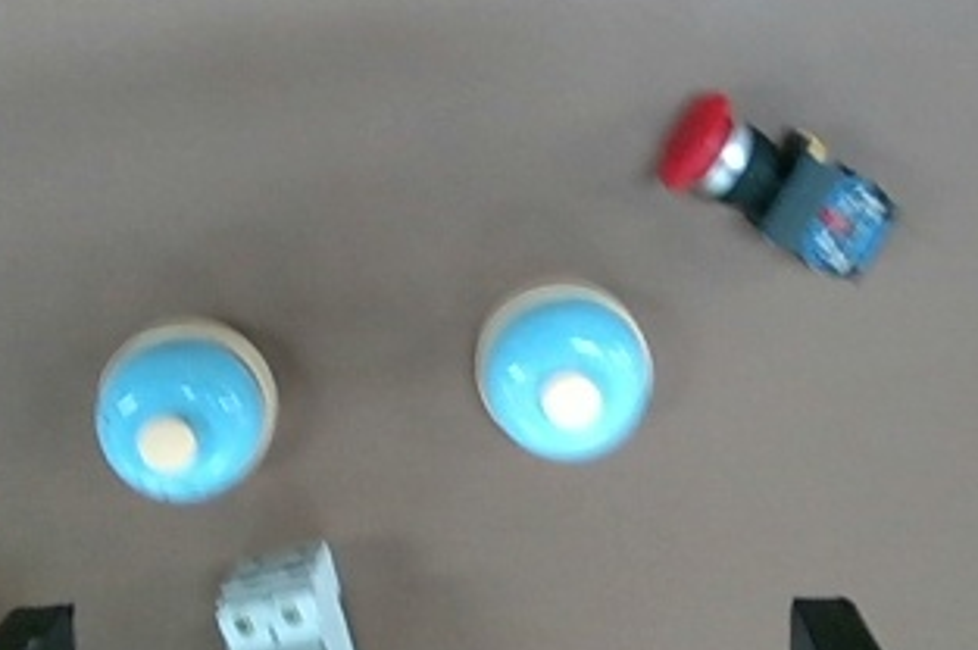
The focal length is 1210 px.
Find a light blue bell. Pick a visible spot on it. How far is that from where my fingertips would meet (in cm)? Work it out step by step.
Where the fingertips would meet: at (433, 623), depth ≈ 16.4 cm
Light blue bell: at (563, 364), depth ≈ 41.8 cm
Ahead = object depth - fingertip depth = 41.8 - 16.4 = 25.4 cm
Right of the fingertips ≈ 2.8 cm
Down from the fingertips ≈ 0.3 cm
Distance = √(ahead² + right² + down²) = √(25.4² + 2.8² + 0.3²) = 25.6 cm
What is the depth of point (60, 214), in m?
0.44
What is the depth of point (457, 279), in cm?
44.9
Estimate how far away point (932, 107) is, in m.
0.44
